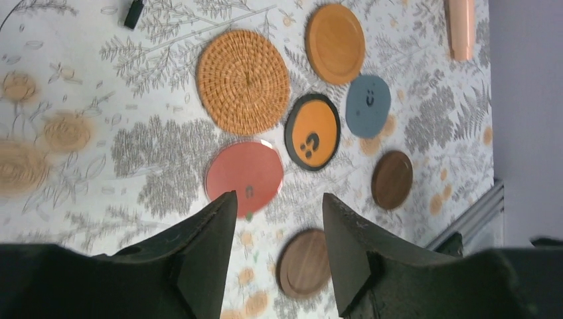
1. depth check: moving the ringed mid-brown coaster located at 243,78 to the dark wooden coaster located at 392,179, does it go closer to the camera or farther from it?
Farther
2. To place the grey-blue coaster located at 368,100 at the ringed mid-brown coaster located at 243,78, which direction across the image would it travel, left or right?
Left
3. I'm trying to figure out the layout here. Is the ringed mid-brown coaster located at 243,78 on the left or the right of the dark wooden coaster located at 392,179 in the photo?
Left
4. Which way must the orange black-rimmed coaster located at 313,119 move, left or right in the image, to line up with the gripper?
Left
